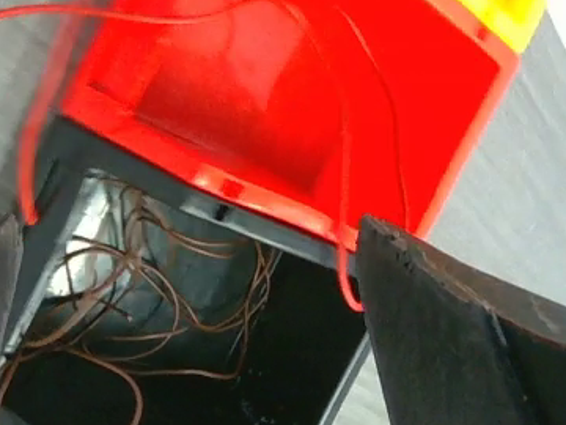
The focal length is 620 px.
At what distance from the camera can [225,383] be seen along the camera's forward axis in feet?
1.163

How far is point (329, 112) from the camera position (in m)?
0.354

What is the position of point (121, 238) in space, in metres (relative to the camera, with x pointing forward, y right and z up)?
(0.300, -0.079, -0.013)

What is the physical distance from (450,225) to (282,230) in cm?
23.6

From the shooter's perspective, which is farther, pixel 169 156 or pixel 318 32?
pixel 318 32

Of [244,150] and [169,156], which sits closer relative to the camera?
[169,156]

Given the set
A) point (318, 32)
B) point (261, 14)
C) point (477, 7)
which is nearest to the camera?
point (477, 7)

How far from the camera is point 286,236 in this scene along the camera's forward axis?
261mm

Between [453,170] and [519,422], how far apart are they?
239 mm

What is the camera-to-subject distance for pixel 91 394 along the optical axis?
27.5 centimetres

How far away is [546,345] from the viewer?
0.255ft

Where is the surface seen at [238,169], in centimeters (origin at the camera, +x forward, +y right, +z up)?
(27.4, -2.0, 1.9)

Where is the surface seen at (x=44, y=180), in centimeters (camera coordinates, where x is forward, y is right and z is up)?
(23.4, -9.4, 1.2)

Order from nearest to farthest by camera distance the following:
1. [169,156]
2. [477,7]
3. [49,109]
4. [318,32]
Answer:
1. [169,156]
2. [49,109]
3. [477,7]
4. [318,32]

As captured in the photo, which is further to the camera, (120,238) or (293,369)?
(293,369)

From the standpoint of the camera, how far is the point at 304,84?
0.336 metres

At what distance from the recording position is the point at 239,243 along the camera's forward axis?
13.34 inches

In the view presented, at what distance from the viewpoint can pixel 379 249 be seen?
13.7 cm

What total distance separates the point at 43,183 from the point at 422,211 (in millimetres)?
180

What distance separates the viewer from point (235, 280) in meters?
0.349

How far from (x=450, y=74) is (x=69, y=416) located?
240 mm

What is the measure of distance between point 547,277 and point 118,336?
1.307 feet

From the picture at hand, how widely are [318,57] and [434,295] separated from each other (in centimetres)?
24.7
